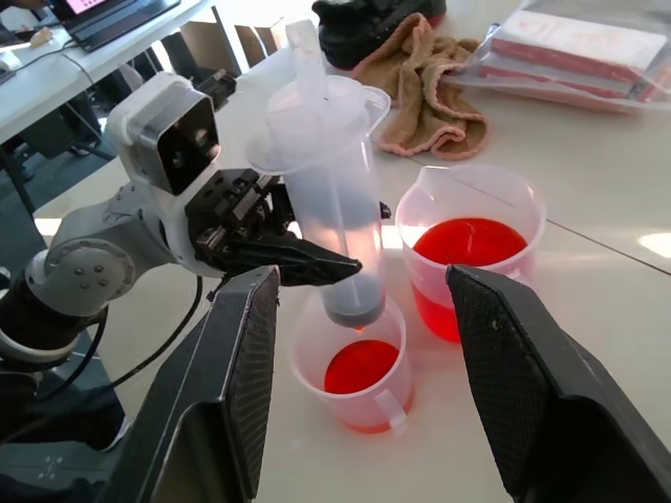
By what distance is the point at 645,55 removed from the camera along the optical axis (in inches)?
16.40

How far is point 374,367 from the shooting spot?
30.6cm

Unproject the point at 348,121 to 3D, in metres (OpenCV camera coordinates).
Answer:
(0.007, -0.049, 0.159)

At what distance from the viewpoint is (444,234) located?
1.036ft

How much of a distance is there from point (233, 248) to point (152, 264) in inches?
3.73

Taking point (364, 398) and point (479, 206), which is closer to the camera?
point (364, 398)

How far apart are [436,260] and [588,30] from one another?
0.353 meters

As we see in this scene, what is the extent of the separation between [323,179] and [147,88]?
9.5 centimetres

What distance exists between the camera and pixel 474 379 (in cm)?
8.7

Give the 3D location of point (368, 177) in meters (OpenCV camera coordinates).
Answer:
(0.017, -0.032, 0.184)

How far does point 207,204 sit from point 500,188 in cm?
20.2

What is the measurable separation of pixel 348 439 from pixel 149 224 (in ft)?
0.665

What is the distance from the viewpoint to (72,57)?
1228 millimetres

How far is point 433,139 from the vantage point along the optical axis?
1.509 ft

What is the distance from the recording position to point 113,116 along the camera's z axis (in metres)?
0.179

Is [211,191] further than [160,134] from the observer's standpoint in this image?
Yes

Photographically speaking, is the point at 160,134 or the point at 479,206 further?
the point at 479,206

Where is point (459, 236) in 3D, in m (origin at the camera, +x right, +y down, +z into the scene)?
(0.098, -0.009, 0.316)

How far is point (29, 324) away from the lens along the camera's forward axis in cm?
27.6

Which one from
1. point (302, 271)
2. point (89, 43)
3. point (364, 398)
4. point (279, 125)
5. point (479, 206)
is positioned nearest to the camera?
point (279, 125)

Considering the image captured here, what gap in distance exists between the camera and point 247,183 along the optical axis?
8.68 inches

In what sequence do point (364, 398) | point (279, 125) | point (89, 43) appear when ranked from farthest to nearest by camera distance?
point (89, 43) → point (364, 398) → point (279, 125)

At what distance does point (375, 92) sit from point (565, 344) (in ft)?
0.439
